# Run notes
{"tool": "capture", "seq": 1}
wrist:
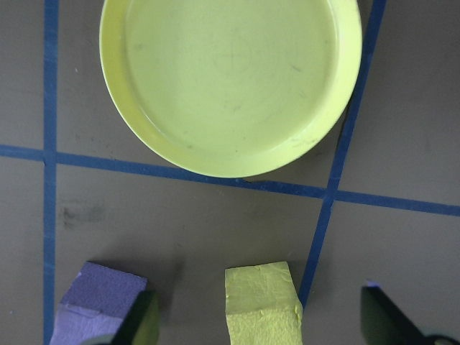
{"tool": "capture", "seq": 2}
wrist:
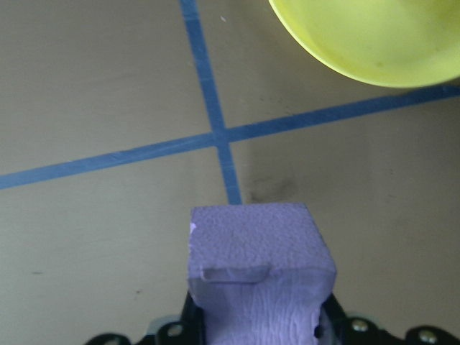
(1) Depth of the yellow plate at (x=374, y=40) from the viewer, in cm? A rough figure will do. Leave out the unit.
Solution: 21
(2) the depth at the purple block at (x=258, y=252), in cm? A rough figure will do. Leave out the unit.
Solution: 13
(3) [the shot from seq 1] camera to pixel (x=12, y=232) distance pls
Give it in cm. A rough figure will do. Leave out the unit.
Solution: 29
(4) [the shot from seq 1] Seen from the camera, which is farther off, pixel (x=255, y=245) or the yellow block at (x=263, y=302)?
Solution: pixel (x=255, y=245)
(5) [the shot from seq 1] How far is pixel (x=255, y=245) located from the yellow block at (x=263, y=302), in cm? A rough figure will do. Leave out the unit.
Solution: 6
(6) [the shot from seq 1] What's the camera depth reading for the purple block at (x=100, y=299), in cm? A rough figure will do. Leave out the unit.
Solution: 26
